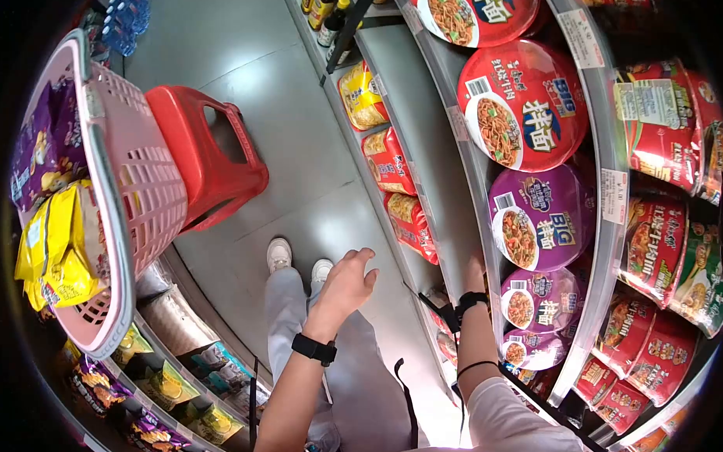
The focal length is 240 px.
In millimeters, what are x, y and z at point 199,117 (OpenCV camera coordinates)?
(-330, -216, 363)

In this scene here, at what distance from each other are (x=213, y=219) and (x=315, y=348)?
605mm

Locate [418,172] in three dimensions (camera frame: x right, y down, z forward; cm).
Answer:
(12.7, -12.1, 52.5)

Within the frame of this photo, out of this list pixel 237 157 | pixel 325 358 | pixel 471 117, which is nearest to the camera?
pixel 325 358

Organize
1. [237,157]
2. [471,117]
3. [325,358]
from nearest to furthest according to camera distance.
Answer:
[325,358], [471,117], [237,157]

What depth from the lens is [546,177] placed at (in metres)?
0.269

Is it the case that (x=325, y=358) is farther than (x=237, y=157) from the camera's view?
No

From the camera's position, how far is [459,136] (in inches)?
12.85

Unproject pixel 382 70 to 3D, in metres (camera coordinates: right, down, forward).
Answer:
(0.041, -0.336, 0.438)

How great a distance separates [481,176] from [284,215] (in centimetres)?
72.7

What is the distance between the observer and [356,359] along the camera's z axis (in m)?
0.485

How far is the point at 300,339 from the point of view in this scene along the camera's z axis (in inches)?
10.74

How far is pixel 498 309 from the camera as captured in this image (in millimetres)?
435

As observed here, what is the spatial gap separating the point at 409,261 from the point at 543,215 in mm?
643

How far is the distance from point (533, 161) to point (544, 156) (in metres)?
0.019

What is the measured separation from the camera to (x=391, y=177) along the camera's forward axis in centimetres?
65.0

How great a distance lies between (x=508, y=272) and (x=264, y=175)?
2.556 feet

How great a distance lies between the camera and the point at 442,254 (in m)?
0.617

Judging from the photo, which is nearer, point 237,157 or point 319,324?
point 319,324

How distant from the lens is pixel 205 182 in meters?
0.377

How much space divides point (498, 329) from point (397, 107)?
1.854 ft

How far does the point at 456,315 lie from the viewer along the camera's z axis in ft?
1.398
